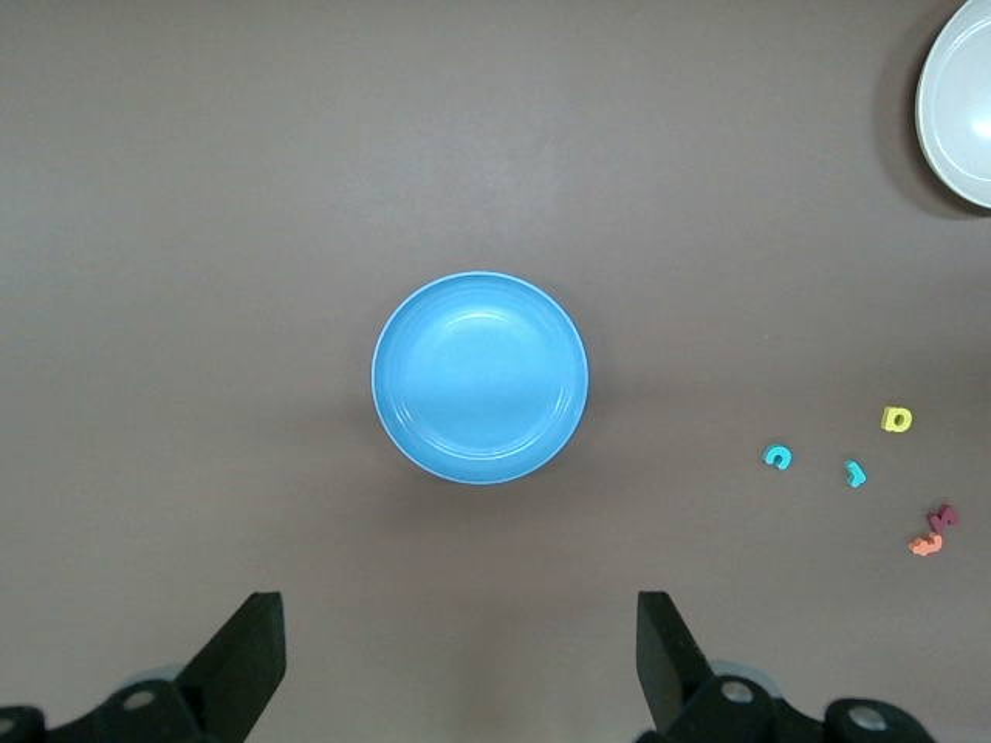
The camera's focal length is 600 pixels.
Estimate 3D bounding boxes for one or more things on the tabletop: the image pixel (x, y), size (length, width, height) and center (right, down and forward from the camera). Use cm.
blue plate: [479, 378]; [19.3, 19.1, 1.9]; [-1.4, 0.7, 56.2] cm

